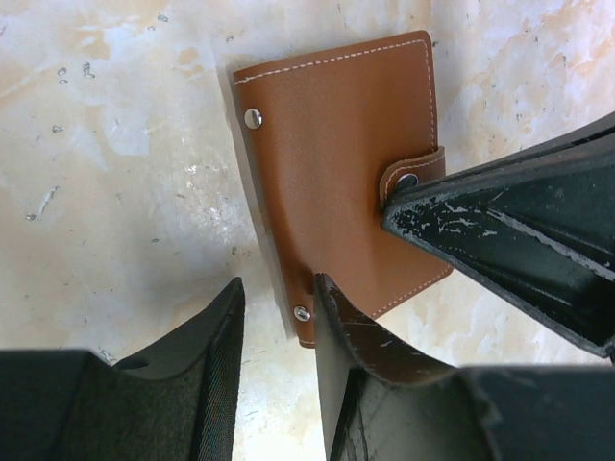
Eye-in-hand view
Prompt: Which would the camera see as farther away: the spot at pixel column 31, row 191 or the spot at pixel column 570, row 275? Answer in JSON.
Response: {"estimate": "spot at pixel column 570, row 275"}

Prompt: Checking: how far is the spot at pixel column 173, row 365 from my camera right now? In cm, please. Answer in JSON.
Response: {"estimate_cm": 7.0}

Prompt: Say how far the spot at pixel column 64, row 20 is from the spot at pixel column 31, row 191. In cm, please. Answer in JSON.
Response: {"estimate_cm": 4.9}

